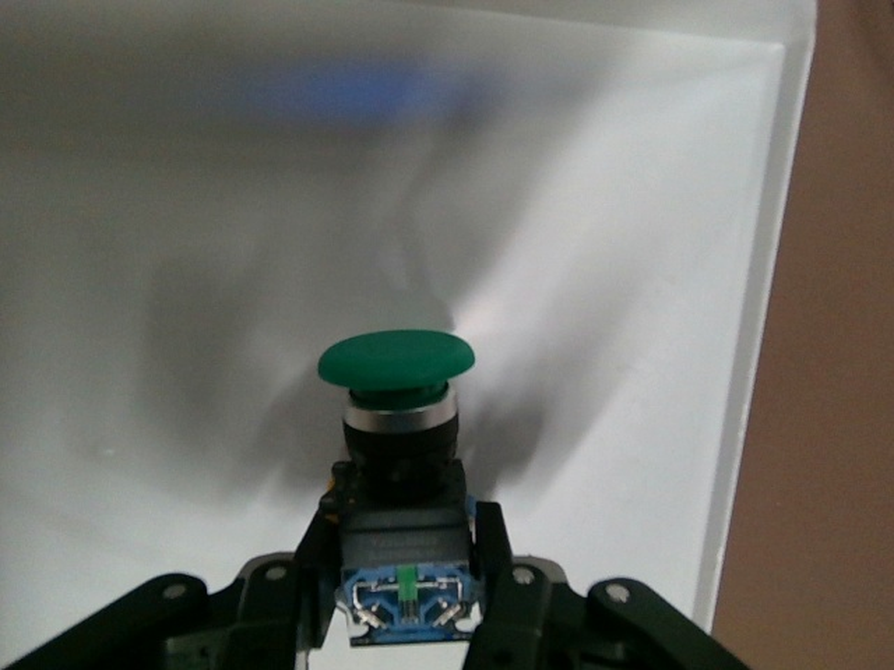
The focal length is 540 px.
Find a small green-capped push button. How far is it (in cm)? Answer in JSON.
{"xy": [393, 369], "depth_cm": 12.6}
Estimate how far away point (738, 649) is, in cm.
27.7
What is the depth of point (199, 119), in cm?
14.3
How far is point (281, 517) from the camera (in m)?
0.167
